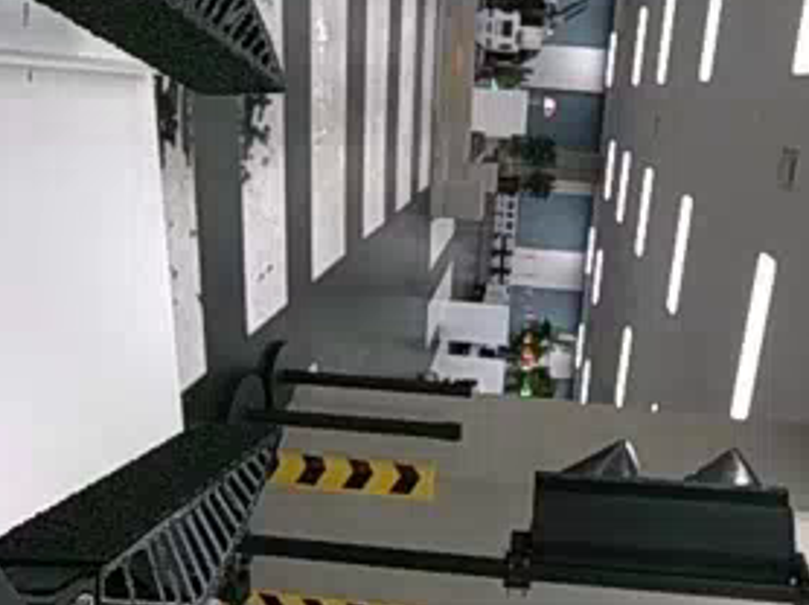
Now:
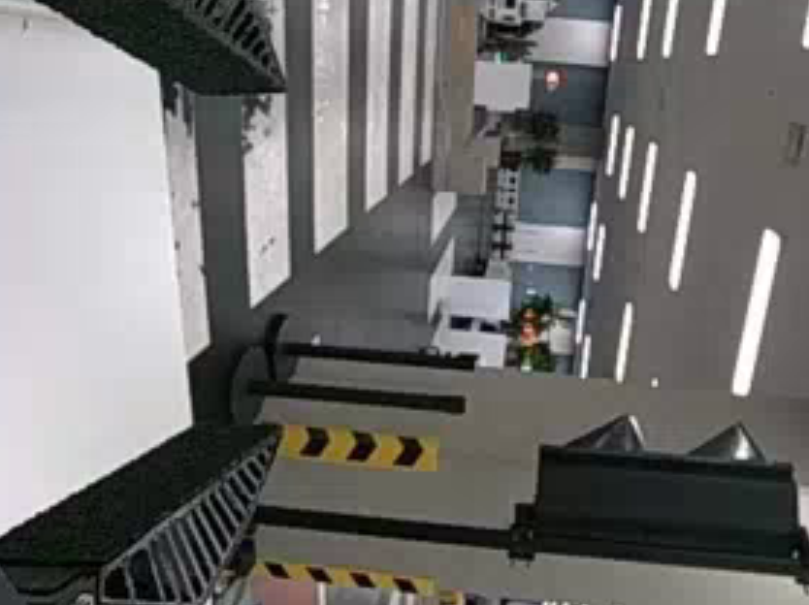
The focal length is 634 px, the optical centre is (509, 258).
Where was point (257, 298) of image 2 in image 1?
[254, 325]
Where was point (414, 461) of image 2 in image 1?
[411, 488]
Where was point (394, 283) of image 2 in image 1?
[392, 308]
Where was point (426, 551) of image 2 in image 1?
[421, 580]
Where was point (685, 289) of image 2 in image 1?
[682, 312]
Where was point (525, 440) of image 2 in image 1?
[522, 467]
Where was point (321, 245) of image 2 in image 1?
[319, 271]
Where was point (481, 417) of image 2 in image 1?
[478, 443]
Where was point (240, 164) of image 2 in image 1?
[238, 193]
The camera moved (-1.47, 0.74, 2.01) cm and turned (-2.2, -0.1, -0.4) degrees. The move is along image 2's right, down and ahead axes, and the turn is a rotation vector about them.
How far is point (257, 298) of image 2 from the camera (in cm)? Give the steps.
Match in image 1: (254, 325)
Lens distortion: small
Corrected for the turn = (254, 325) rotated by (2.2, 0.1, 0.4) degrees = (256, 299)
Disparity in x = 256 - 257 = -1 px, too small to triangulate
Estimated depth ≈ 256.4 cm
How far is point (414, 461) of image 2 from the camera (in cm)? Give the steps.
Match in image 1: (411, 488)
Lens distortion: small
Corrected for the turn = (411, 488) rotated by (2.2, 0.1, 0.4) degrees = (412, 460)
Disparity in x = 412 - 414 = -2 px, too small to triangulate
Estimated depth ≈ 248.0 cm
